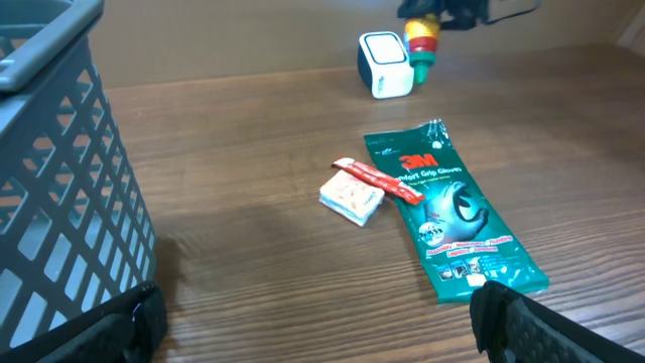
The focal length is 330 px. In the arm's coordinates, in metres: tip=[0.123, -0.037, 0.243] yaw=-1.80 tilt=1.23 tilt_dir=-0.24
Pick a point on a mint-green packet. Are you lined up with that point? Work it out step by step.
Mint-green packet: pixel (471, 251)
Where the gripper would land if lowered vertically: below the picture
Error right in the picture ≈ 0.181 m
Error up in the picture ≈ 0.172 m
Picture right, in the arm's axes = (cos(yaw), sin(yaw)) = (cos(-1.80), sin(-1.80)) = (-0.227, -0.974)
Picture up, in the arm's axes = (-sin(yaw), cos(yaw)) = (0.974, -0.227)
Move = error right × picture right + error up × picture up = 0.181 × (-0.227, -0.974) + 0.172 × (0.974, -0.227) = (0.126, -0.215) m
Goal = tip + move = (0.123, -0.037) + (0.126, -0.215) = (0.249, -0.252) m
Length of the move = √(0.126² + (-0.215)²) = 0.249 m
Lined up (within 0.02 m)? 0.249 ≥ 0.02, so no
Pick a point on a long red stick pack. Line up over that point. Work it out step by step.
Long red stick pack: pixel (361, 170)
Where the gripper would land if lowered vertically: below the picture
Error right in the picture ≈ 0.060 m
Error up in the picture ≈ 0.311 m
Picture right, in the arm's axes = (cos(yaw), sin(yaw)) = (cos(-1.80), sin(-1.80)) = (-0.227, -0.974)
Picture up, in the arm's axes = (-sin(yaw), cos(yaw)) = (0.974, -0.227)
Move = error right × picture right + error up × picture up = 0.060 × (-0.227, -0.974) + 0.311 × (0.974, -0.227) = (0.289, -0.129) m
Goal = tip + move = (0.123, -0.037) + (0.289, -0.129) = (0.412, -0.166) m
Length of the move = √(0.289² + (-0.129)²) = 0.316 m
Already lined up (within 0.02 m)? 0.316 ≥ 0.02, so no
